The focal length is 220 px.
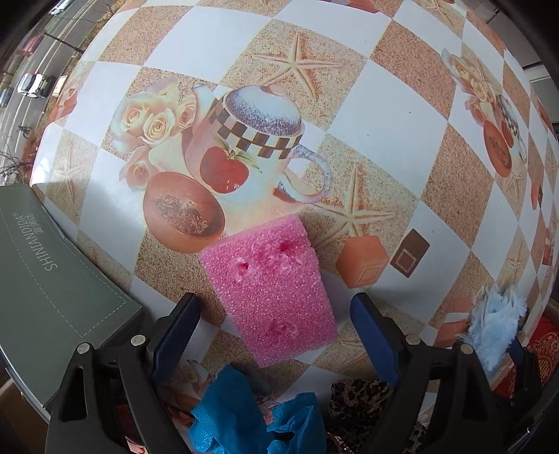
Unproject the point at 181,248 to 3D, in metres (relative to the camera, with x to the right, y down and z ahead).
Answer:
(-0.051, 0.006, 0.112)

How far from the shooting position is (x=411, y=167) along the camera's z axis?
0.098m

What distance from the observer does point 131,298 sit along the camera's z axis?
115mm

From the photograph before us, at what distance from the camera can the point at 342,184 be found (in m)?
0.102

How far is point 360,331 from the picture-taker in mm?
97

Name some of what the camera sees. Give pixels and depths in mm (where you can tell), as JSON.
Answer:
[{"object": "leopard-print cloth", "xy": [356, 401], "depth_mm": 110}, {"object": "crumpled blue cloth", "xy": [252, 411], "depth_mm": 98}, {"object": "pink foam sponge", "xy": [270, 291], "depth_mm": 94}, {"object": "grey-green box", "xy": [52, 279]}]

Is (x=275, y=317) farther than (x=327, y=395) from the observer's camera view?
No

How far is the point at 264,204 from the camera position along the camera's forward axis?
0.346ft

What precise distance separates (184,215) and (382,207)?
10.6 cm

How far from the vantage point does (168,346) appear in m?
0.073

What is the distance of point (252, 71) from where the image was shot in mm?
91

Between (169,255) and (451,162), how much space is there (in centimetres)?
18.4

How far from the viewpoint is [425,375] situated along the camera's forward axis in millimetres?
48

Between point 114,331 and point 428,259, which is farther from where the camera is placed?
point 428,259

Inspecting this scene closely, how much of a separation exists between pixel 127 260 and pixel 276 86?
0.447ft

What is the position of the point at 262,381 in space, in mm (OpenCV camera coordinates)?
(-8, 103, 130)

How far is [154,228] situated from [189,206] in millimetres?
27
